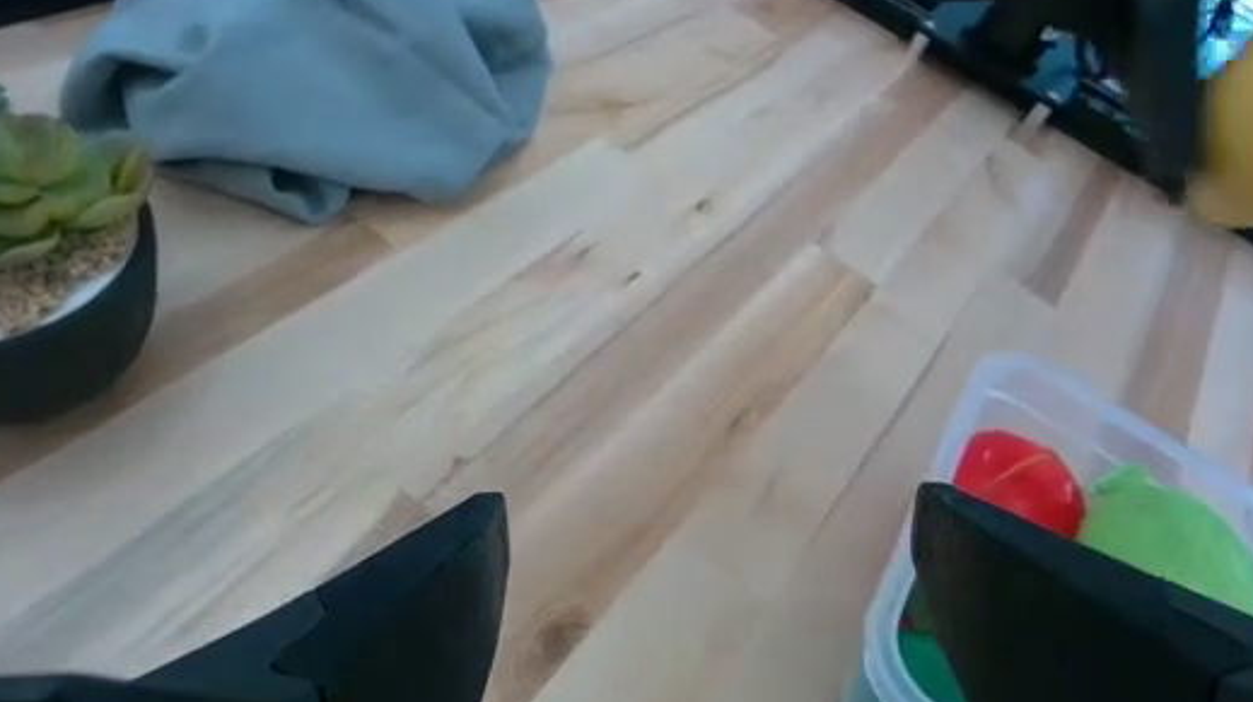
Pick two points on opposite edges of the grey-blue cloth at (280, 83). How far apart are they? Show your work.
Actual span ≈ 23.4 cm
Edges: (66, 83), (544, 83)
Span in pixels = 544 − 66 = 478 px
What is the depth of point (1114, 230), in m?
0.535
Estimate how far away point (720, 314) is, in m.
0.385
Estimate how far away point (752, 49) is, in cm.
55.8
